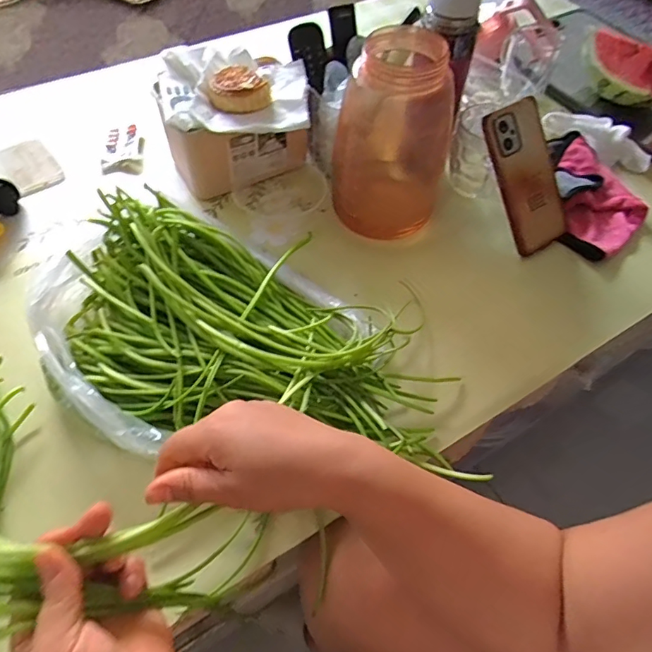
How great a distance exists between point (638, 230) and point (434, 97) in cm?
32.2

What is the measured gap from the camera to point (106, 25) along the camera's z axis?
1102 mm

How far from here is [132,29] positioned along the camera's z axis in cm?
111.9

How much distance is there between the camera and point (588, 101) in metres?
0.751

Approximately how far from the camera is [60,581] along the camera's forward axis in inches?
11.03

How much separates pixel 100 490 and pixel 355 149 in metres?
0.396

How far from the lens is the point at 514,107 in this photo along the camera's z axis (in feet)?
1.745

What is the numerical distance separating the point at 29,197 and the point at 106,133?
5.61 inches

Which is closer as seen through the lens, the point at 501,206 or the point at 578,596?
the point at 578,596

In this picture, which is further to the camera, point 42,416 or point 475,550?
point 42,416

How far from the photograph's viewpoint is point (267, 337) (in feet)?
1.449

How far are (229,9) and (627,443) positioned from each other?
5.497 feet

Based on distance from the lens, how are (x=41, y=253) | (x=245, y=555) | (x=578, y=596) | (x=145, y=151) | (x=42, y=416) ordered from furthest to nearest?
(x=145, y=151) → (x=41, y=253) → (x=42, y=416) → (x=245, y=555) → (x=578, y=596)

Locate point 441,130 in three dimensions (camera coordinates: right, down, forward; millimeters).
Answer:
(117, -198, 495)

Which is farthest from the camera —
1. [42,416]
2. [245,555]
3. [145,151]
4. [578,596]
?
[145,151]

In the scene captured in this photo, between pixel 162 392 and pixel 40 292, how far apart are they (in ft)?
0.482

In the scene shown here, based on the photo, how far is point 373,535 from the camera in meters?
0.320

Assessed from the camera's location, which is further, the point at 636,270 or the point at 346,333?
the point at 636,270

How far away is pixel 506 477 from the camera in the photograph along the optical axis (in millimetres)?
1760

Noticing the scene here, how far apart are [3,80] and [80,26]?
0.204 metres

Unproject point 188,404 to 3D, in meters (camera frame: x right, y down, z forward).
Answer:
(-0.118, 0.067, 0.420)

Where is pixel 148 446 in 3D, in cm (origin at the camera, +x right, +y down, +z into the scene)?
(-14.4, 9.8, 39.9)

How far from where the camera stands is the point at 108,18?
3.615 ft
